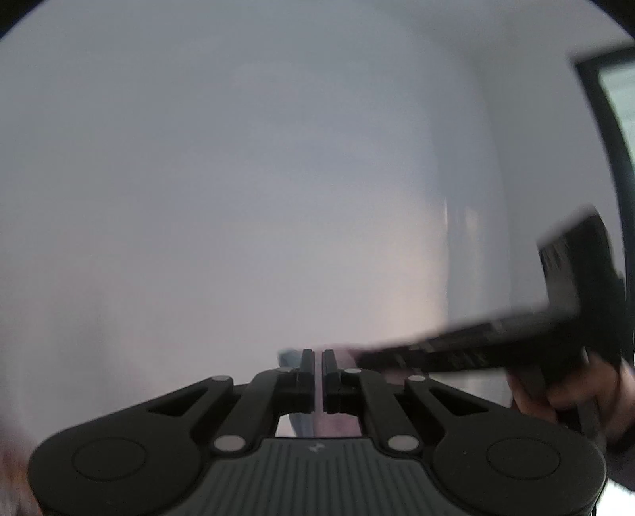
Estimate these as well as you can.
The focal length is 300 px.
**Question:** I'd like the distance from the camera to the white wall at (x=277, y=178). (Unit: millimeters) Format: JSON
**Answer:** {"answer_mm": 706}

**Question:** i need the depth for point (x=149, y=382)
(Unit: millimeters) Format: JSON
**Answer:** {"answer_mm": 585}

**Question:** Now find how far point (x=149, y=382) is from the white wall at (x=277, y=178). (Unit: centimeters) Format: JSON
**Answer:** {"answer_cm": 58}

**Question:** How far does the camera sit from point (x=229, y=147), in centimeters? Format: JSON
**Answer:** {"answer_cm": 65}

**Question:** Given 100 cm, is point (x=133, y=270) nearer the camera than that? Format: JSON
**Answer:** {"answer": true}

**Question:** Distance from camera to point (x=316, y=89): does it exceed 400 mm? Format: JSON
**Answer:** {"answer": true}

